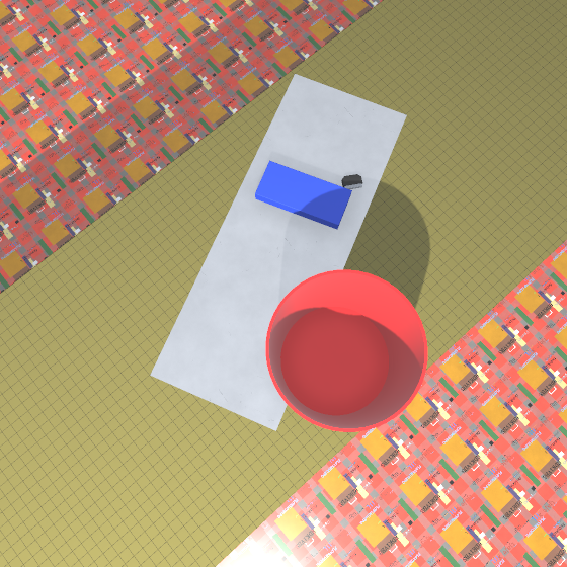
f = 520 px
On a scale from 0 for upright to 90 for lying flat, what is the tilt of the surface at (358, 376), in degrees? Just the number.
90
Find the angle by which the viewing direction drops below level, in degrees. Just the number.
76
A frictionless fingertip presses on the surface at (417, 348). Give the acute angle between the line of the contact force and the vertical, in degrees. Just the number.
88
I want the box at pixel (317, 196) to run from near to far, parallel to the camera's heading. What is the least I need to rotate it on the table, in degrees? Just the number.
68
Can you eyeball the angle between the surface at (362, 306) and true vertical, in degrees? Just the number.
8
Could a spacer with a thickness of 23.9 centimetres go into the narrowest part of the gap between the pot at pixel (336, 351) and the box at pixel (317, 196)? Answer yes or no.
no
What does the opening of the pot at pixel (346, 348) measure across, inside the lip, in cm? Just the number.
22.6
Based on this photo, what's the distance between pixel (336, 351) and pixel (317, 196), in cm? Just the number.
29.2
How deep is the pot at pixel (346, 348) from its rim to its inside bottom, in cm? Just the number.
18.4
